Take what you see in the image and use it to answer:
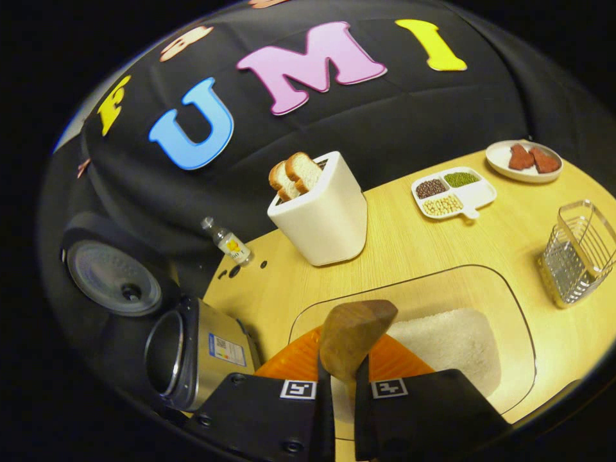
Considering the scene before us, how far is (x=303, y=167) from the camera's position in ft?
1.087

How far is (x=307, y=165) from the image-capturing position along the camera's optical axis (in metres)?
0.342

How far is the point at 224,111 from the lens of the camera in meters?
0.486

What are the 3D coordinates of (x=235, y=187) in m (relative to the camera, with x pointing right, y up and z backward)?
(-0.244, 0.160, -0.640)

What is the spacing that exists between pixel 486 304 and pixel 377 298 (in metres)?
0.161

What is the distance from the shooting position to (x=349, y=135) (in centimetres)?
52.0

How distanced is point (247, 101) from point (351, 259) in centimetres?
56.5

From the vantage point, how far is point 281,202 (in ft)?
1.149

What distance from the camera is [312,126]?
51.3cm

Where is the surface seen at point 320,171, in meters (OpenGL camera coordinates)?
(0.020, 0.123, -0.363)

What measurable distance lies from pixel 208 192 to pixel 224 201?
70 millimetres

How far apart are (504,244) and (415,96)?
1.713ft

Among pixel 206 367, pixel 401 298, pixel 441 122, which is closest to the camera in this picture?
pixel 206 367

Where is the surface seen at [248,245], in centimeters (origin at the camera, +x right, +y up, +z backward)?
(-21.3, -5.7, -71.3)

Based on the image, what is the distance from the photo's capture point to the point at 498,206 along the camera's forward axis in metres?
0.245

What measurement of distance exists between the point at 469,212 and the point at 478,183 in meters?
0.105

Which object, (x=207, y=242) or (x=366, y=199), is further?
(x=207, y=242)

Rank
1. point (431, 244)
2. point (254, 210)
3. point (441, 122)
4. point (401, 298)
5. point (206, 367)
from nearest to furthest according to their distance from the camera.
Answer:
1. point (206, 367)
2. point (401, 298)
3. point (431, 244)
4. point (441, 122)
5. point (254, 210)

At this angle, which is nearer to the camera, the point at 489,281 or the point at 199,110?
the point at 489,281

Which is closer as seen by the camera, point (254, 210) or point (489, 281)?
point (489, 281)

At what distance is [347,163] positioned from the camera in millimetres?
572

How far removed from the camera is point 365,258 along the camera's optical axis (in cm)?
35.8

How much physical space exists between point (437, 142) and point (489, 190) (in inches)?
12.72
